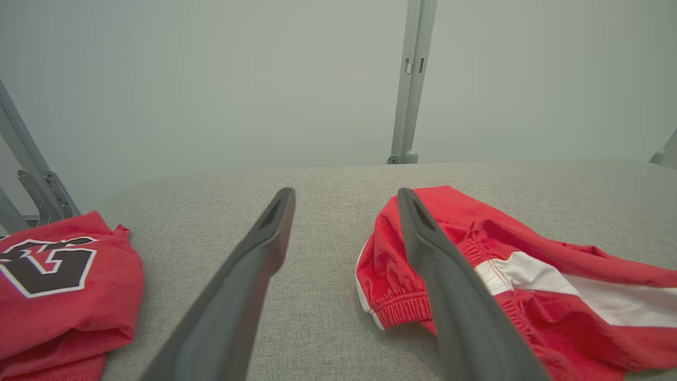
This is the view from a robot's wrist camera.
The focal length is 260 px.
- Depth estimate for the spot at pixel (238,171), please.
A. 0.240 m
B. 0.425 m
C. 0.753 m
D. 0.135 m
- B
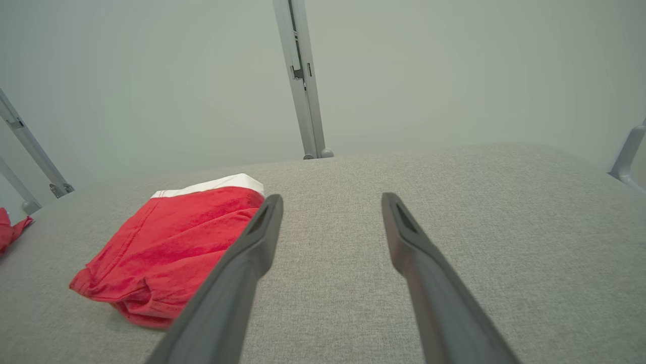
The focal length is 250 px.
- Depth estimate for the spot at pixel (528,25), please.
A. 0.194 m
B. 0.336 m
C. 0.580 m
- C
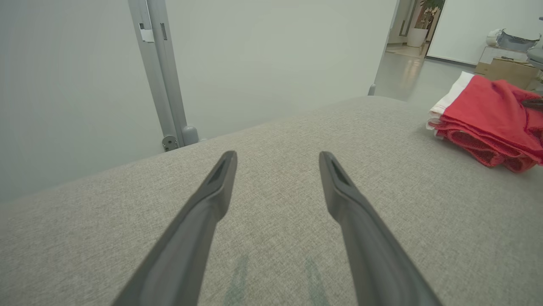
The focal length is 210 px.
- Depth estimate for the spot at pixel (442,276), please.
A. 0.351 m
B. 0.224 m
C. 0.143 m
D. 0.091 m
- C
